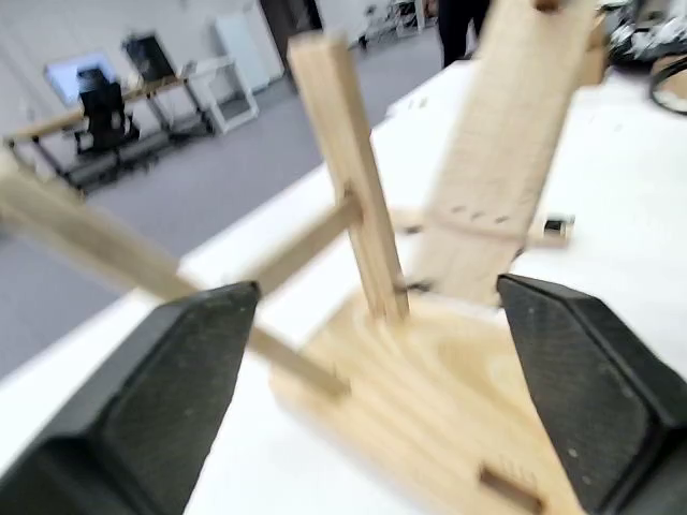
[INFO] closer to camera (point (615, 324) vs point (644, 45)): point (615, 324)
[INFO] closer to camera (point (535, 363) vs point (633, 474)): point (633, 474)
[INFO] closer to camera (point (537, 388) vs point (91, 445)): point (91, 445)
[INFO] lens-to-point (620, 333) distance: 6.1 centimetres
[INFO] 3D dist point (91, 445) to point (620, 333): 8.9 centimetres
[INFO] Distance (point (537, 388), point (644, 45)): 74.7 centimetres
